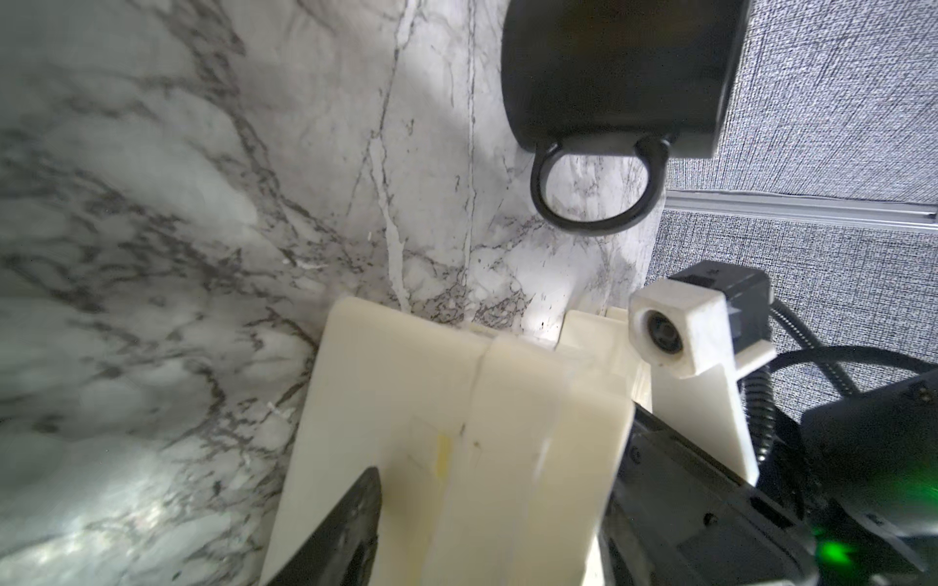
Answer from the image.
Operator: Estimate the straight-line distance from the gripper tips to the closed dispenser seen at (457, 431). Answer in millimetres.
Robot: 22 mm
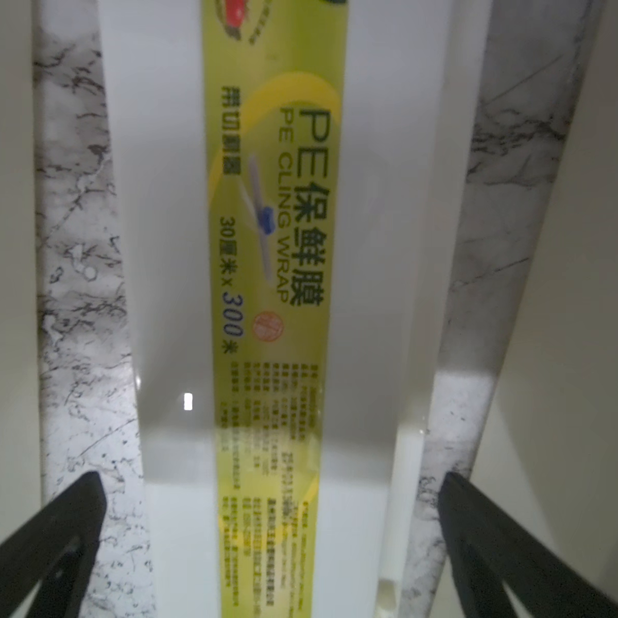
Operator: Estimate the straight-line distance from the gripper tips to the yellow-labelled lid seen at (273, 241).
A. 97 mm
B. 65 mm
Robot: B
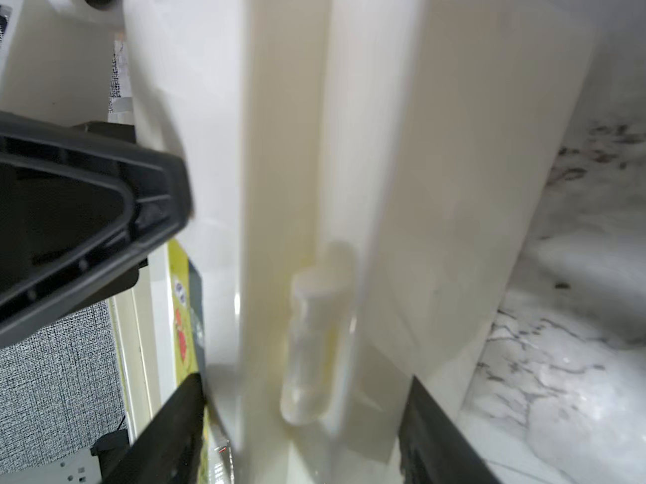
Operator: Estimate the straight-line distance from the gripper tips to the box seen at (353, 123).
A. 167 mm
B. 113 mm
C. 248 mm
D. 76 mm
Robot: D
